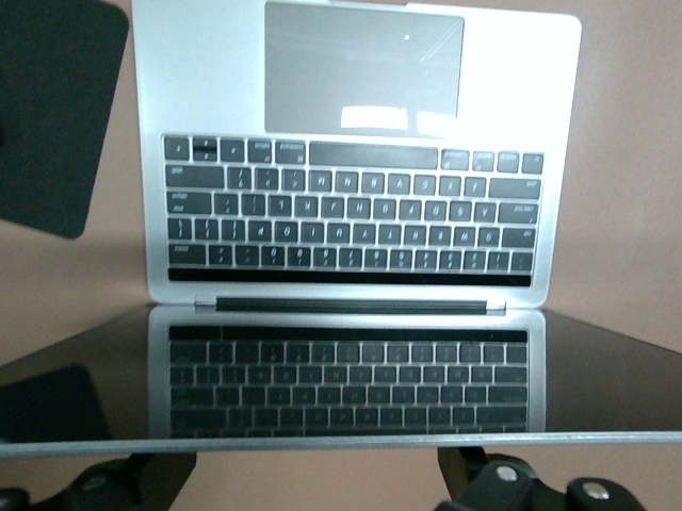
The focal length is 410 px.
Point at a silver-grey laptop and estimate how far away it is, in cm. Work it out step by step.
Location: (344, 151)
Opposite edges: (141, 149), (563, 159)
Size in pixels = √((563 − 141)² + (159 − 149)²) = 422 px
Actual size ≈ 30.2 cm
Distance from the camera = focal length × actual size ÷ size in pixels = 410 × 30.2 ÷ 422 = 29.3 cm
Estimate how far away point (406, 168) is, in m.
0.296
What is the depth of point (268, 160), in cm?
28.7
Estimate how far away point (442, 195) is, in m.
0.300
